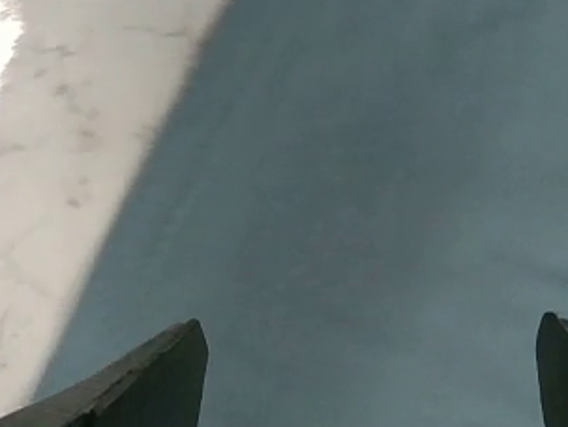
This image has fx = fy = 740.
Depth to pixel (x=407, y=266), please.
0.307 m

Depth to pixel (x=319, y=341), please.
0.306 m

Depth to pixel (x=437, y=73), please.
0.291 m

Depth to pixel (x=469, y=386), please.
0.328 m

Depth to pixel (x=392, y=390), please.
0.319 m

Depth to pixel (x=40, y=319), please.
0.277 m

